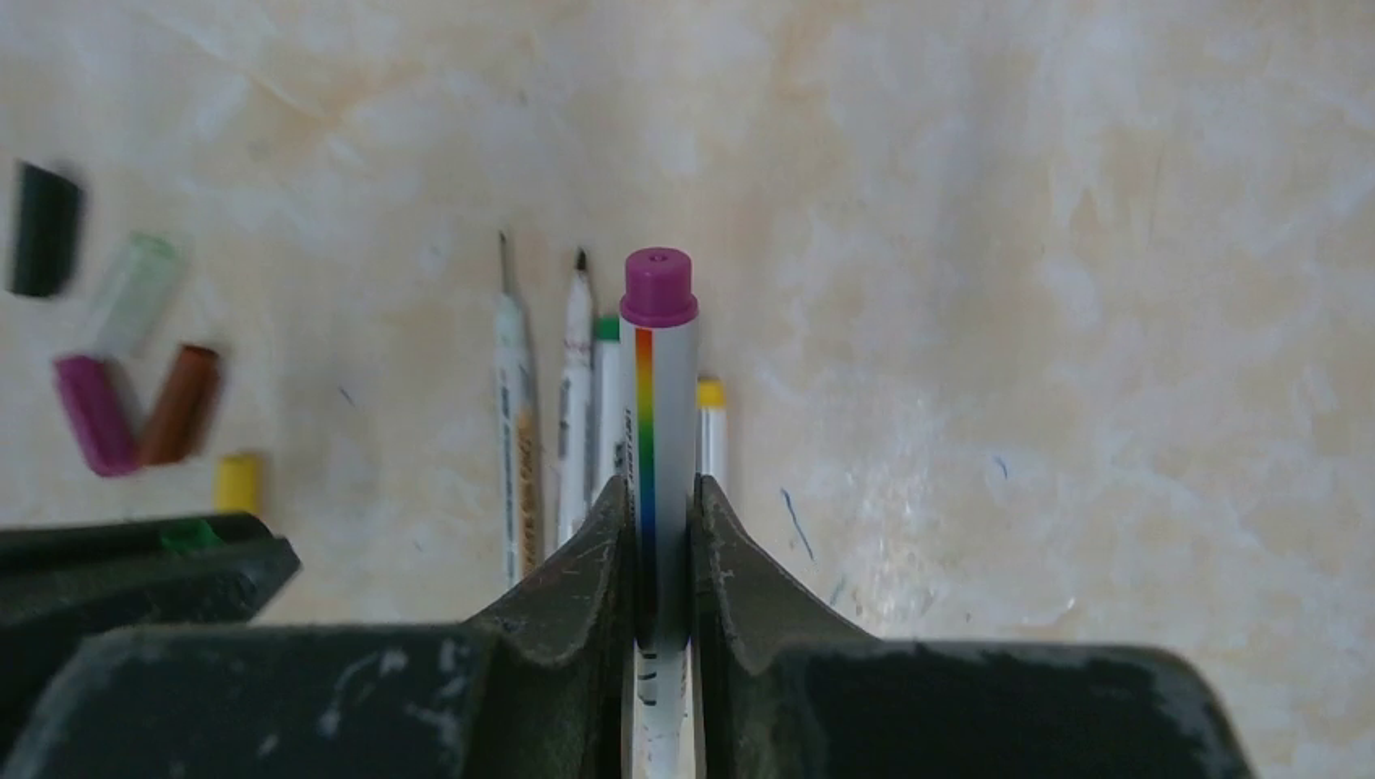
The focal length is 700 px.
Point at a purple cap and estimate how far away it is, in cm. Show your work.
Pixel: (88, 396)
Opposite edges: (73, 355), (118, 476)
Size in pixels = √((118 - 73)² + (476 - 355)²) = 129 px
True size ≈ 4.1 cm
Distance from the camera = focal length · true size / size in pixels = 700 · 4.1 / 129 = 22.2 cm
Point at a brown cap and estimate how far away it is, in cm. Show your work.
Pixel: (174, 429)
Opposite edges: (158, 465), (209, 349)
Size in pixels = √((209 - 158)² + (465 - 349)²) = 127 px
True size ≈ 4.2 cm
Distance from the camera = focal length · true size / size in pixels = 700 · 4.2 / 127 = 23.1 cm
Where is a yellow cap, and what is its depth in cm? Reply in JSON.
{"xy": [714, 396], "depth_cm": 21.5}
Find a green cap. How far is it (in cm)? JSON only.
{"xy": [603, 325], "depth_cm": 21.5}
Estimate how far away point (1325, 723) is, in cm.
22.1
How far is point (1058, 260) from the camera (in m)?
0.212
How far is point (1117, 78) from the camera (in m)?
0.206
